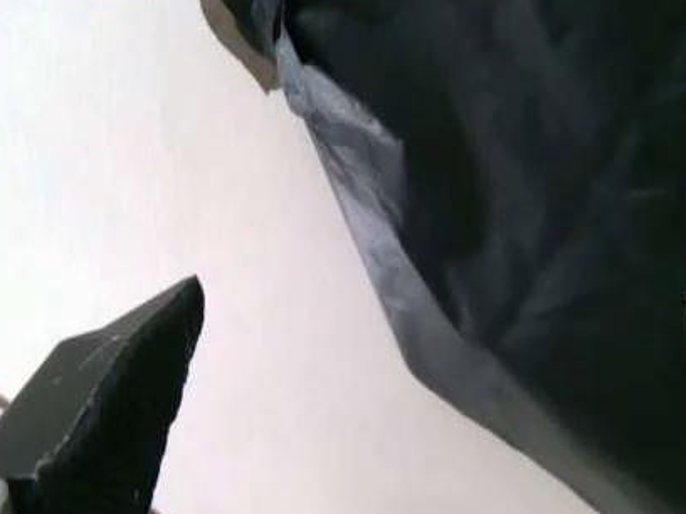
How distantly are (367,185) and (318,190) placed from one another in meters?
0.08

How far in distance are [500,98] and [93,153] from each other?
0.29 meters

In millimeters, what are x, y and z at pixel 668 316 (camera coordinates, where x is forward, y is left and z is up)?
(208, -130, -18)

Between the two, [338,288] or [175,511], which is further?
[175,511]

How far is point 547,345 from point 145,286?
31.3 centimetres

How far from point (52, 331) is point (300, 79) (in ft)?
1.33

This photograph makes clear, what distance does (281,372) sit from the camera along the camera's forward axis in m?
0.41

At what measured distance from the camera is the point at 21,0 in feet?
1.15

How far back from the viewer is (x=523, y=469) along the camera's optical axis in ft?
1.16

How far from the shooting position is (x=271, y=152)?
318 mm

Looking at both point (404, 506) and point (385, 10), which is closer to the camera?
point (385, 10)

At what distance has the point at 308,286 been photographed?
1.175 ft

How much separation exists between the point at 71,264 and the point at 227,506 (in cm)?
24.1

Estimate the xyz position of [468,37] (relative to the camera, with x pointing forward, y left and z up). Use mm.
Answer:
(204, -47, 61)

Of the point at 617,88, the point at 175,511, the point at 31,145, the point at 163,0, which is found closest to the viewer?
the point at 617,88

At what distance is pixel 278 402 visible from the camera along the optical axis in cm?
43.6

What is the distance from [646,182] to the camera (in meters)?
0.19

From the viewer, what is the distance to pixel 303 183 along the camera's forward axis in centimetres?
32.0

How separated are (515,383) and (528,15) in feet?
0.41

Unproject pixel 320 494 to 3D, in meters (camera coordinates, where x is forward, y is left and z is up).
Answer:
(0.478, 0.019, -0.158)

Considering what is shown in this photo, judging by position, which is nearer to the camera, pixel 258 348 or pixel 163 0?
pixel 163 0

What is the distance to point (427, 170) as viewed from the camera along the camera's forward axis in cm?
22.6

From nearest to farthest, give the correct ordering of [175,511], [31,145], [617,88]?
1. [617,88]
2. [31,145]
3. [175,511]
